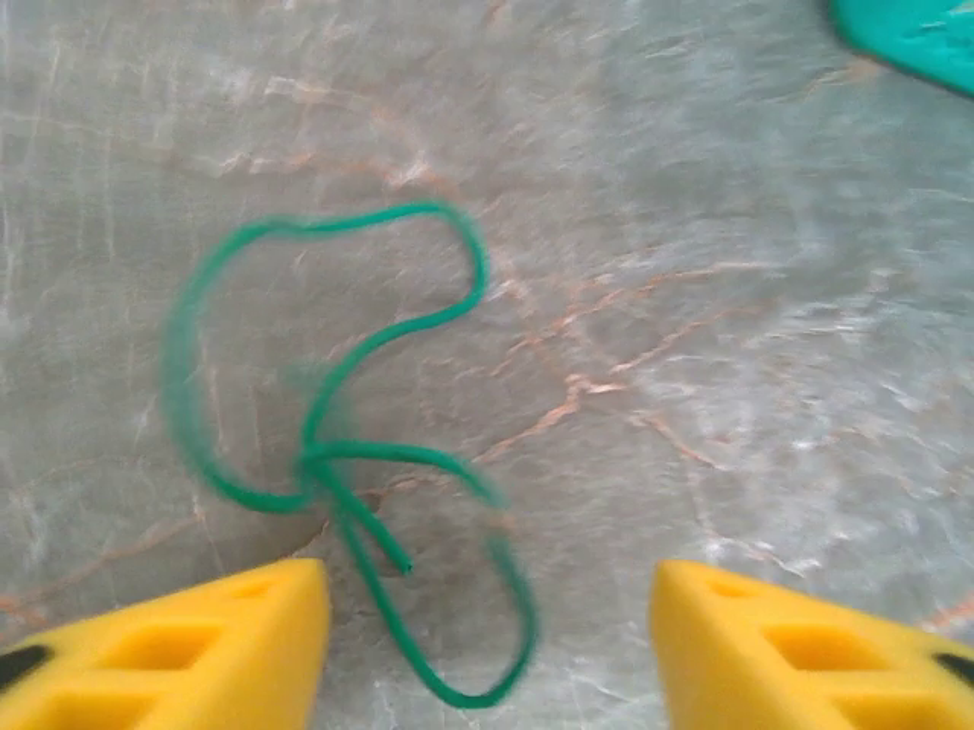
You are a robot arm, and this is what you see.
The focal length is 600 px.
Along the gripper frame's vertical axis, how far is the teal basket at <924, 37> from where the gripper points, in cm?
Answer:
The gripper should go 8.3 centimetres up.
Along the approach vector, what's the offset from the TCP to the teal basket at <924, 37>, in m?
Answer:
Something like 0.133 metres.
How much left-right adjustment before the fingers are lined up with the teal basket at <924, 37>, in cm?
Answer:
Looks like 12.8 centimetres right.
